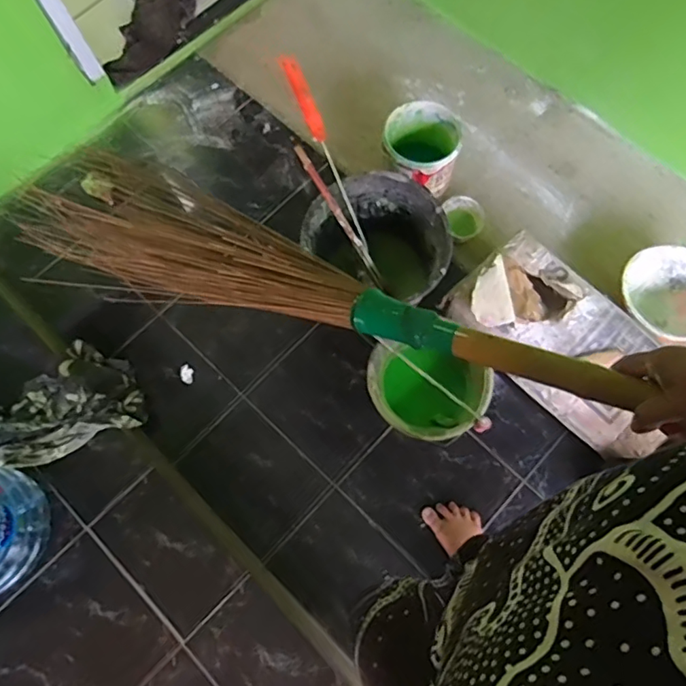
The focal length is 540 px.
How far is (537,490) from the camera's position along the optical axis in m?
1.228

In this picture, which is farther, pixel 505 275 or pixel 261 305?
pixel 505 275

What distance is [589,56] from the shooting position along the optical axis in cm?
142.5

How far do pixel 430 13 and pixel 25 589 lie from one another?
1.853 meters

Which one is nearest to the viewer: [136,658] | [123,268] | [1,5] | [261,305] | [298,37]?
[261,305]

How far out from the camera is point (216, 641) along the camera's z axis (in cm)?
105.7

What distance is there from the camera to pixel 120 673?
41.48 inches

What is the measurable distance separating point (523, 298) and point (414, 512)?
536 millimetres

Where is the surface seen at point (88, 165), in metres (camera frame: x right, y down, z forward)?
(-0.723, -0.505, 1.552)

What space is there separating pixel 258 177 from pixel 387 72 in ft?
1.722

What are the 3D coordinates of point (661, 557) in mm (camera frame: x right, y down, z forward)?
(140, 94, 232)

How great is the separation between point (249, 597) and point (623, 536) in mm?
990

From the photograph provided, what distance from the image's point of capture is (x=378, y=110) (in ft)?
5.125

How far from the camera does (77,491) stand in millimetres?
1158

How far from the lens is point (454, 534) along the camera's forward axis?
117.1cm

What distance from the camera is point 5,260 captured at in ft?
4.757

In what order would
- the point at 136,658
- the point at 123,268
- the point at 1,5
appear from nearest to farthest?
the point at 123,268 → the point at 136,658 → the point at 1,5

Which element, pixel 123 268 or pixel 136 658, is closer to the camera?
pixel 123 268

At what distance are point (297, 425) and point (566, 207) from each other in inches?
36.66

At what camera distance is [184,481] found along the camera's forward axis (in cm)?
121.5

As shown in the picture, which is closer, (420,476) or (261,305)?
(261,305)

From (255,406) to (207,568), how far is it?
37.1 centimetres

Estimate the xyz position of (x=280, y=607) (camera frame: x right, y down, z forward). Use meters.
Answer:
(-0.128, 0.542, 1.100)
